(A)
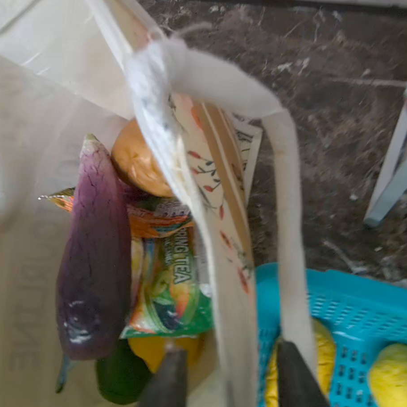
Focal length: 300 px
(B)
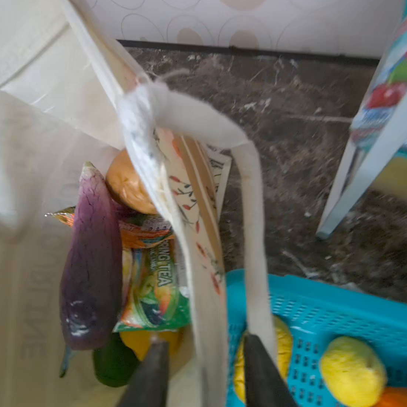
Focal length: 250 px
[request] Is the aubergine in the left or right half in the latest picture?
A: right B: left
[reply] B
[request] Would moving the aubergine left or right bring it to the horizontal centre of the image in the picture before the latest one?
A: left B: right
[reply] B
